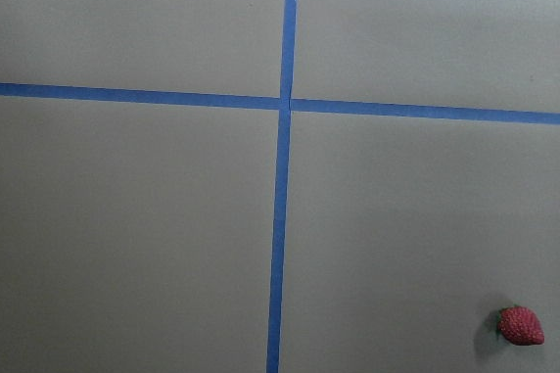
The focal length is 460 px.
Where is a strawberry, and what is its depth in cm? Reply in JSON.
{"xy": [517, 324], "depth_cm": 35.7}
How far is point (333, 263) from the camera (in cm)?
37.6
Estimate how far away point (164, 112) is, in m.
0.367
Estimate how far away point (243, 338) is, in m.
0.374
